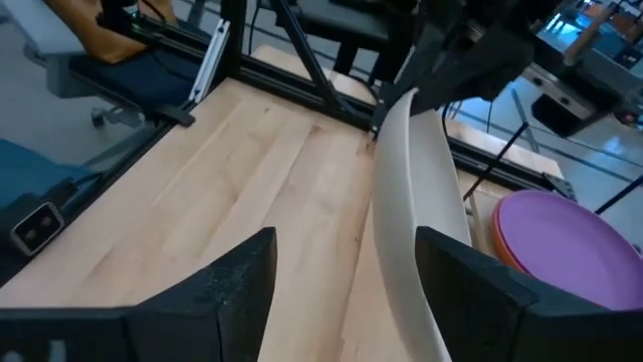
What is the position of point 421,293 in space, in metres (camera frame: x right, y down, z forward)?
(0.036, 0.039, 0.114)

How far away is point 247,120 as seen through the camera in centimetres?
57.3

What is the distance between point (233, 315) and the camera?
6.6cm

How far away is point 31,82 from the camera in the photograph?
1.494 meters

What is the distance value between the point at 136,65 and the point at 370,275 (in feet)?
3.400

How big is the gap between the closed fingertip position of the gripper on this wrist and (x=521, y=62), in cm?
17.1

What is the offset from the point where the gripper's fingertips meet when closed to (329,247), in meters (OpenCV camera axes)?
(0.002, 0.069, 0.333)

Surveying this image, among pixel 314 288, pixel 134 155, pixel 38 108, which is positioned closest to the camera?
pixel 314 288

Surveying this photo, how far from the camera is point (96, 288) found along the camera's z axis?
0.331 meters

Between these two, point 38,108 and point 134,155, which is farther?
point 38,108

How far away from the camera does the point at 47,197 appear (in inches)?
13.17

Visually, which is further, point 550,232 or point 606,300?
point 550,232

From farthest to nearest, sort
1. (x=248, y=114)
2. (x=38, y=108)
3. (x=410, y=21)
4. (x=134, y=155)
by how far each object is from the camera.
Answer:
(x=38, y=108) → (x=410, y=21) → (x=248, y=114) → (x=134, y=155)

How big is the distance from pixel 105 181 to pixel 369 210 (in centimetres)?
36.7

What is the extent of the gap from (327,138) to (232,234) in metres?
0.267

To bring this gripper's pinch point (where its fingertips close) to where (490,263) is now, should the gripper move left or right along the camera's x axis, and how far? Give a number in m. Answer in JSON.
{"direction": "right", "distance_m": 0.030}

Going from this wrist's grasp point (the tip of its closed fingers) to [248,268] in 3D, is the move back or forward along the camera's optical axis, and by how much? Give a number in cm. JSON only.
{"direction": "back", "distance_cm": 3.5}

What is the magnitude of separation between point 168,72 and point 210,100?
22.80 inches

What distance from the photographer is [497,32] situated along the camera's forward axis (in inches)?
7.66

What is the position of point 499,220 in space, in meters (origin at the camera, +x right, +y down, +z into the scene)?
(0.250, 0.052, 0.448)

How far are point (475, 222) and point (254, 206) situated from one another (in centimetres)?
33.9

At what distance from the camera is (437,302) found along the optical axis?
0.090 meters

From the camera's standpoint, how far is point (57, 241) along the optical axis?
1.152 feet

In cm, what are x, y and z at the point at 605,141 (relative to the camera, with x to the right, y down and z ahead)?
(268.0, -39.7, 301.5)

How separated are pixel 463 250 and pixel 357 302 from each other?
0.341 metres

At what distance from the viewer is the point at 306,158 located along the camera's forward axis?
54.9 centimetres

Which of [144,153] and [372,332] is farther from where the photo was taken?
[144,153]
